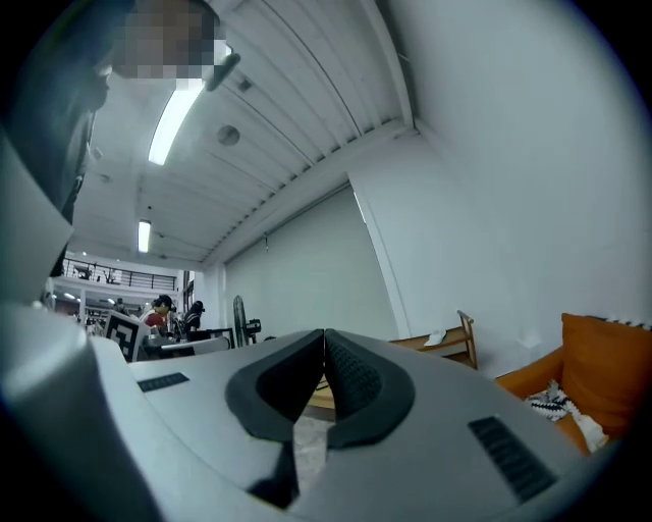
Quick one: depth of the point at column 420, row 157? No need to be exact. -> 52 inches
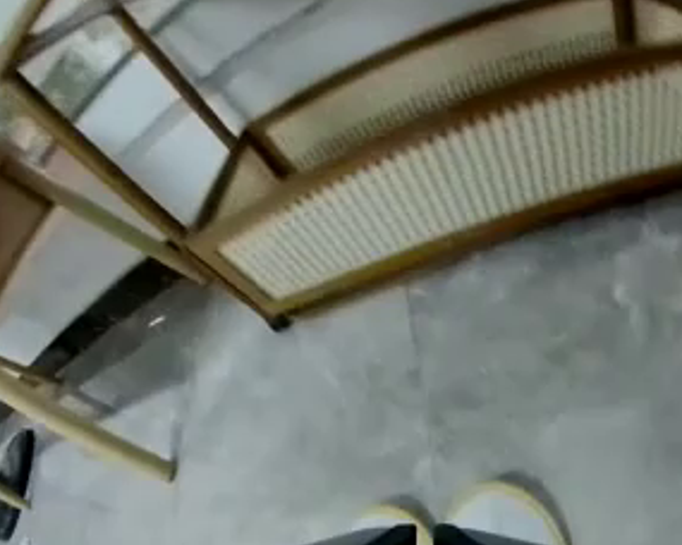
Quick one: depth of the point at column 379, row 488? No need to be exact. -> 13 inches
